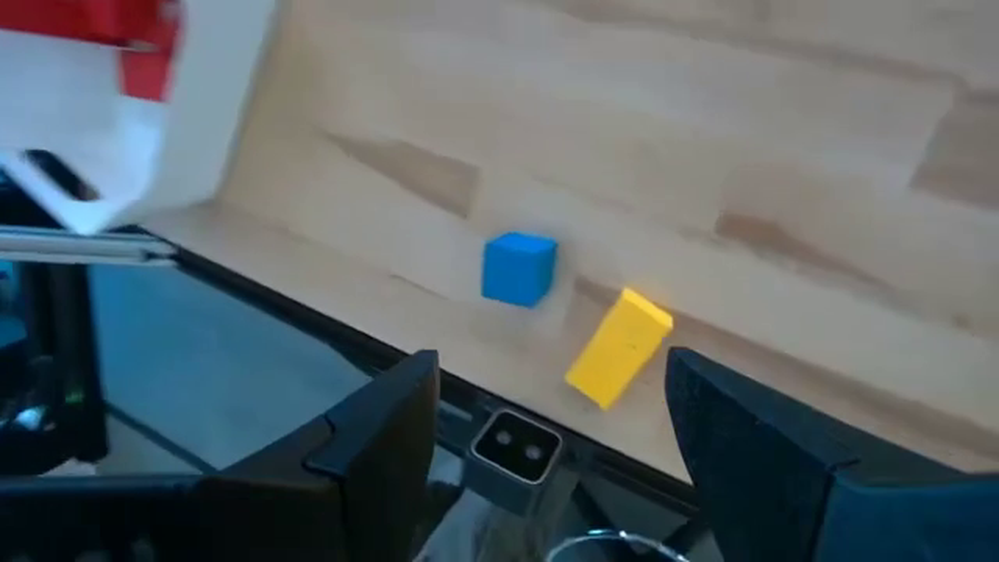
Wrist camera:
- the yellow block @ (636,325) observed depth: 26 centimeters
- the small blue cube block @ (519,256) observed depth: 25 centimeters
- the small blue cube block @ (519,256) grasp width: 4 centimeters
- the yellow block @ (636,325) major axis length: 6 centimeters
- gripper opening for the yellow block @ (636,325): 3 centimeters
